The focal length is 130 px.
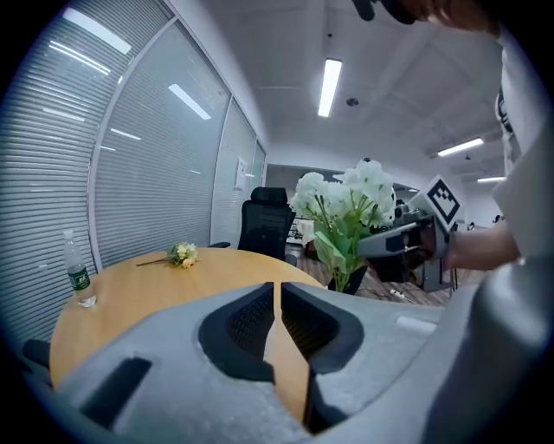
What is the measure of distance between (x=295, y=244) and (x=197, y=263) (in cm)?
307.6

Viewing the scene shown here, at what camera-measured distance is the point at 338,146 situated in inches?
119.14

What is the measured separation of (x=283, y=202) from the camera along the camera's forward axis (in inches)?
45.61

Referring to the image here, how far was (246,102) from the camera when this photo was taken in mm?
1584

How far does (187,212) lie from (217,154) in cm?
72.4

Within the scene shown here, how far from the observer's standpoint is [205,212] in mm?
1264

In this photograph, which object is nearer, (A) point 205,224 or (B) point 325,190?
(B) point 325,190

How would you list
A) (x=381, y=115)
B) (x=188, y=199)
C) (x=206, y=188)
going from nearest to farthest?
1. (x=188, y=199)
2. (x=206, y=188)
3. (x=381, y=115)

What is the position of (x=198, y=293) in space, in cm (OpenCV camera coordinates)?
(-28.8, 27.0, 39.9)

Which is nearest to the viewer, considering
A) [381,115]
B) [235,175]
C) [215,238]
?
[215,238]

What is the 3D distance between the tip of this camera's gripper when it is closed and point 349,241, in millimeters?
100

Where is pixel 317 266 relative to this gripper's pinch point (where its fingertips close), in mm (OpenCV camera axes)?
(740, 821, 2199)

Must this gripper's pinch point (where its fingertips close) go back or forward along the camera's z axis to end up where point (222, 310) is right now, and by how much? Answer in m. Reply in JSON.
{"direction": "back", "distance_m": 0.047}

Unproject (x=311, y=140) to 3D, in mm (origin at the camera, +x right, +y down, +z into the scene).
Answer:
(901, -2126, 3099)

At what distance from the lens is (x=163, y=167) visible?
0.69m

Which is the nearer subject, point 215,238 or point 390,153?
point 215,238

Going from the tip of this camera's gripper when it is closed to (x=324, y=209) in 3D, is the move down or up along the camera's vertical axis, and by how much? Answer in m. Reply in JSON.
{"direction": "up", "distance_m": 0.068}

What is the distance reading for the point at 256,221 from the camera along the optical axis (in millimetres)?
1184

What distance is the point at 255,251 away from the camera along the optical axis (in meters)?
1.13

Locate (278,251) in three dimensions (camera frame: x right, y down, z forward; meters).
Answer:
(0.009, 0.269, 1.108)

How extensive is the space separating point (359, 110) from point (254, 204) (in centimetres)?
355.3

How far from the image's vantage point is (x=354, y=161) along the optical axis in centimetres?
302.2

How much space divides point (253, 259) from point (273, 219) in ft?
1.59

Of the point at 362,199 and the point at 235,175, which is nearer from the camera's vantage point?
the point at 362,199

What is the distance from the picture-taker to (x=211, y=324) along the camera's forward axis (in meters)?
0.05

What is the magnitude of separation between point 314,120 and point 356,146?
4.357ft

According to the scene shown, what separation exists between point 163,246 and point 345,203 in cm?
115.4
